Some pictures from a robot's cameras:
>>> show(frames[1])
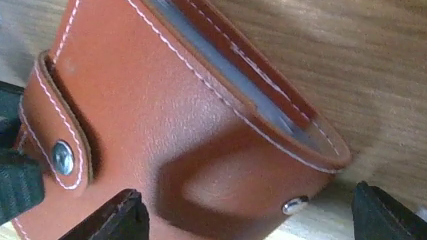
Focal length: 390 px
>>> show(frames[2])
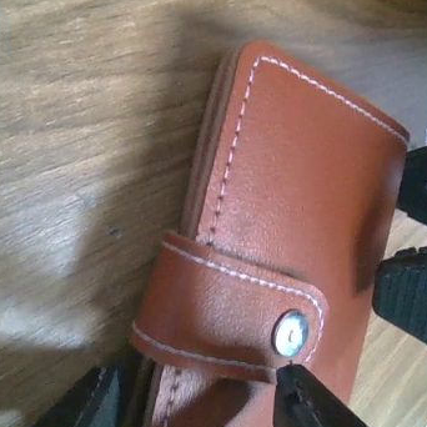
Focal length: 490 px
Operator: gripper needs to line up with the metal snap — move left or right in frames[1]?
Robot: Left
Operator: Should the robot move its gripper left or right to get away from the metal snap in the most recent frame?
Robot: Left
